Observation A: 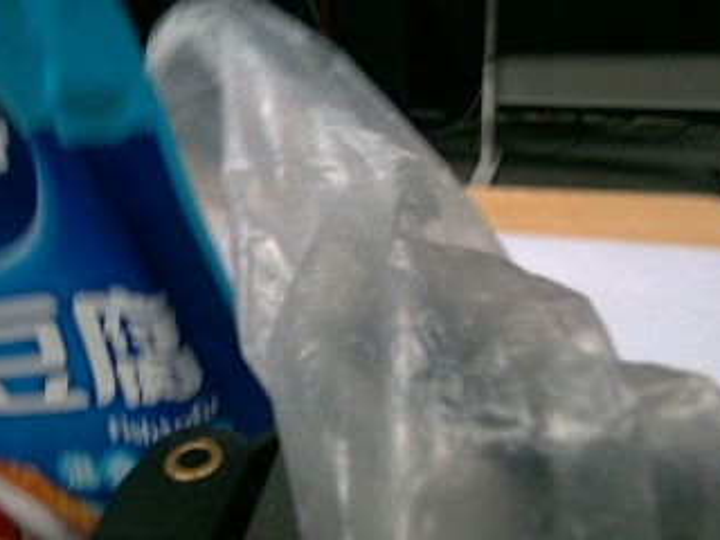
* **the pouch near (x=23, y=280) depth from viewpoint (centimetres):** 13.7
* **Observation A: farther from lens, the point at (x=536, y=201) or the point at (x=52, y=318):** point at (x=536, y=201)
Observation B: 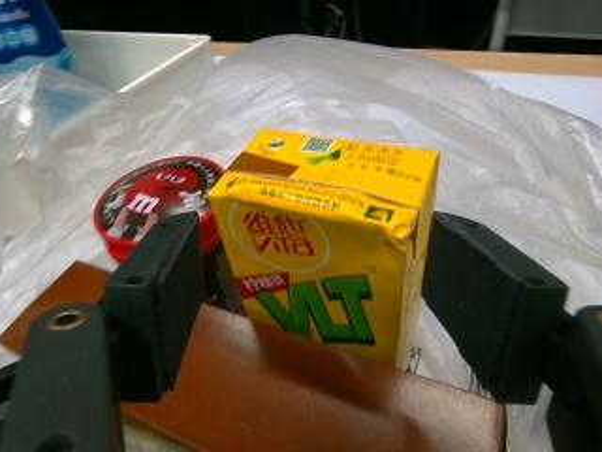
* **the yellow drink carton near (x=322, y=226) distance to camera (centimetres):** 11.7
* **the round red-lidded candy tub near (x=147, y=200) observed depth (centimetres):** 18.0
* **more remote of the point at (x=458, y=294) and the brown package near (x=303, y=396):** brown package near (x=303, y=396)
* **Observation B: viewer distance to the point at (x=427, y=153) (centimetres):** 12.8
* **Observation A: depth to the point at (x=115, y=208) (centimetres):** 13.1
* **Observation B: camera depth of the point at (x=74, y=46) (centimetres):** 40.4
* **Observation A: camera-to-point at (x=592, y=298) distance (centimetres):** 31.9
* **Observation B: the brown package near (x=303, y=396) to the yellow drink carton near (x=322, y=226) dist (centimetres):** 5.5
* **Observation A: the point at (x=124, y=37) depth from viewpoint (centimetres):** 12.0
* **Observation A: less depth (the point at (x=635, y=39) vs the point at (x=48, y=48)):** point at (x=48, y=48)
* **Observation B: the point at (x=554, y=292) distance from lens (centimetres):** 7.2
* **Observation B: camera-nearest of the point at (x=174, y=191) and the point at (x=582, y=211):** point at (x=174, y=191)
